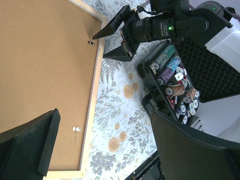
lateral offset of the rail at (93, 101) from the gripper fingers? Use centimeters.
Best guess: 3.3cm to the left.
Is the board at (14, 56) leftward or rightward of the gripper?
Left, that's it.
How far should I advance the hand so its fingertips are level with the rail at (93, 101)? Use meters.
Approximately 0.174m.
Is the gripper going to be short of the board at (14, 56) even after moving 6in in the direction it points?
yes
